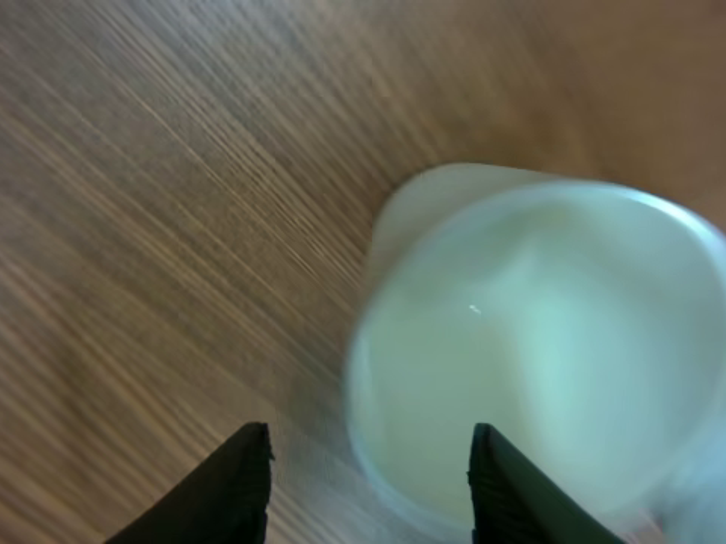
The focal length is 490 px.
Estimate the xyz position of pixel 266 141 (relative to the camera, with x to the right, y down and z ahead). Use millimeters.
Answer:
(-30, -41, 156)

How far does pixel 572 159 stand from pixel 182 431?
177 mm

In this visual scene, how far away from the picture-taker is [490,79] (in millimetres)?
151

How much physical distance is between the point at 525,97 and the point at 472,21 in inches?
1.11

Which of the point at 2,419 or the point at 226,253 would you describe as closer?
the point at 226,253

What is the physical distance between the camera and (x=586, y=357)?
172 mm

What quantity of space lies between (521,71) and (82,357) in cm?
18.2

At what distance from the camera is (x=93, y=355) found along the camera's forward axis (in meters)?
0.183

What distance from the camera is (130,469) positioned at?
20.2 cm

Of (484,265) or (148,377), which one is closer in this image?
(484,265)

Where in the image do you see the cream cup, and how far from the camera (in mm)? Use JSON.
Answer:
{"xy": [552, 333], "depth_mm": 171}

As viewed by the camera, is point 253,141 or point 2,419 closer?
point 253,141

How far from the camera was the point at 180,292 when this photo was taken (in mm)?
174

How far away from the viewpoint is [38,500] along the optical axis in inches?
8.15

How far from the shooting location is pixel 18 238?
166 millimetres

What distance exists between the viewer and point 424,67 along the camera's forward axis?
0.149 m

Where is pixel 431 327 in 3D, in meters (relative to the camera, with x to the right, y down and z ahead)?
(0.024, 0.019, 0.173)

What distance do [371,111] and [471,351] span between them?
90 millimetres
